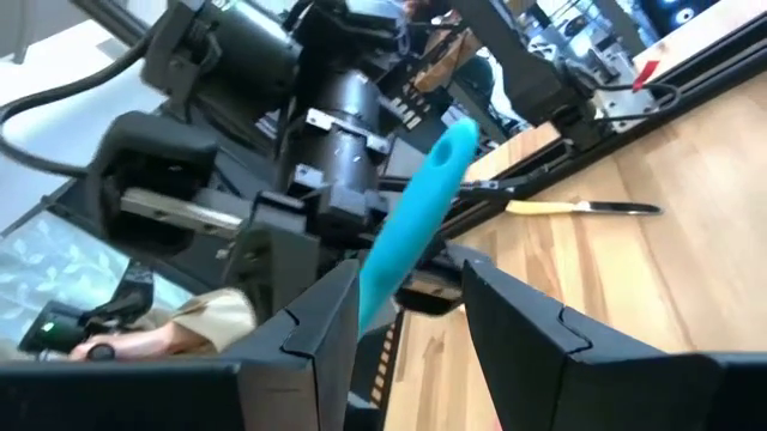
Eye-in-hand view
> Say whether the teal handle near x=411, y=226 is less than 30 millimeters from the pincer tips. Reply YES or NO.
YES.
